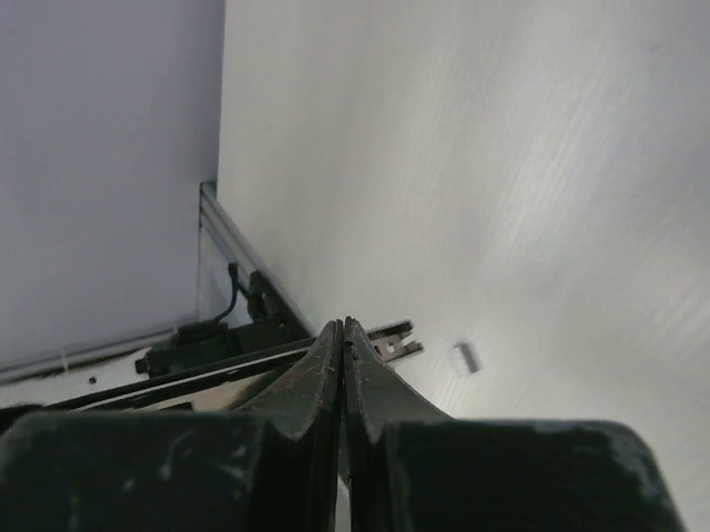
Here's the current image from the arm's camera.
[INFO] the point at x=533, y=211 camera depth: 226 mm.
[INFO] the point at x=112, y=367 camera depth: 391 mm.
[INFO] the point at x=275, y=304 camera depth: 496 mm.
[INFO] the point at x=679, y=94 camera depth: 166 mm.
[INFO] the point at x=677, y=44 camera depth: 164 mm.
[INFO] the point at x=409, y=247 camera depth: 309 mm.
